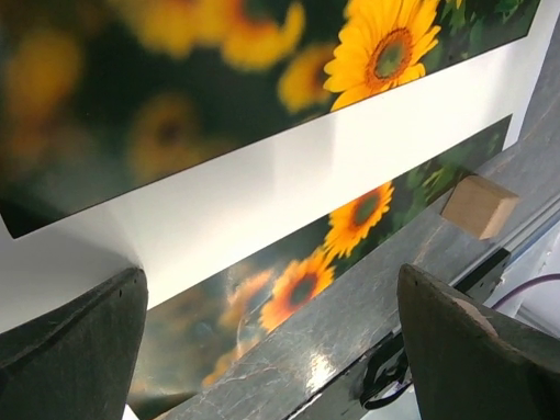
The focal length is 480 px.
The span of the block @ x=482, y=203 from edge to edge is 1.4 in.
